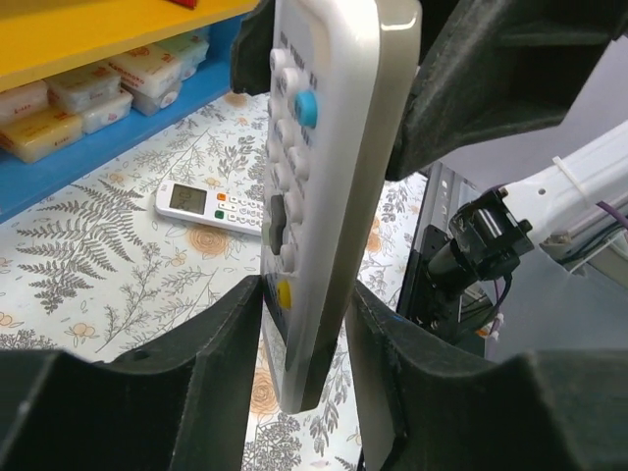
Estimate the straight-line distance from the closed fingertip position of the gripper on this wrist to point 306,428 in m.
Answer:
0.248

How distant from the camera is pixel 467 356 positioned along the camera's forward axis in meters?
0.075

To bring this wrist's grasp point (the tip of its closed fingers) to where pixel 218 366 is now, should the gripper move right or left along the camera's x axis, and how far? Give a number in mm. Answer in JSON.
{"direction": "left", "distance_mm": 17}

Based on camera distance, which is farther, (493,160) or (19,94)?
(493,160)

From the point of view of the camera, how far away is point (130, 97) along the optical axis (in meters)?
0.448

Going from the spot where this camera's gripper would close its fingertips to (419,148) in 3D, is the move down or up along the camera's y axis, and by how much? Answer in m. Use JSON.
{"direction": "up", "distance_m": 0.036}

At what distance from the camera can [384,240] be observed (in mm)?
542

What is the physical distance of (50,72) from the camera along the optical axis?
28.9 cm

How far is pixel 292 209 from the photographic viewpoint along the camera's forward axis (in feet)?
0.274

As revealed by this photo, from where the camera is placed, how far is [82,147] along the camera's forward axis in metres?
0.411

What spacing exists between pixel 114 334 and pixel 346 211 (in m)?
0.317

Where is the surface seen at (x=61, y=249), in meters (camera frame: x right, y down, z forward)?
(-0.225, 0.010, 0.350)

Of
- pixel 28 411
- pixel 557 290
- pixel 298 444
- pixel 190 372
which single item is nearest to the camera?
pixel 28 411

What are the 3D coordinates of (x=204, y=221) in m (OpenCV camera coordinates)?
(-0.110, -0.019, 0.415)

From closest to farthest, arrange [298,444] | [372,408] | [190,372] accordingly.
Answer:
[190,372]
[372,408]
[298,444]

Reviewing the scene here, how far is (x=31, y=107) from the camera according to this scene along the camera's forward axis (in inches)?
14.43

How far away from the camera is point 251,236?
1.474ft

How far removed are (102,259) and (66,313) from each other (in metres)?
0.060

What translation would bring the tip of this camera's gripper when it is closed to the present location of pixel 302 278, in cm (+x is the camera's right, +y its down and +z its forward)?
(0.1, -0.9, -6.2)

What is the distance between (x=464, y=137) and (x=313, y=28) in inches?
1.84

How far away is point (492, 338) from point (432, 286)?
0.108 m

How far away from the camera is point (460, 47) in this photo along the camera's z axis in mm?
72

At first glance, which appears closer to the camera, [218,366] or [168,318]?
[218,366]

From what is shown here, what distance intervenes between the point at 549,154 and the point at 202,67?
0.594m

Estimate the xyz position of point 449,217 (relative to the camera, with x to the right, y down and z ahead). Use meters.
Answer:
(0.242, -0.037, 0.648)

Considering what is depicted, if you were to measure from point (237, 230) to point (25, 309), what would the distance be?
20.6 centimetres

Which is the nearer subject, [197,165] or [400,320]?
[400,320]
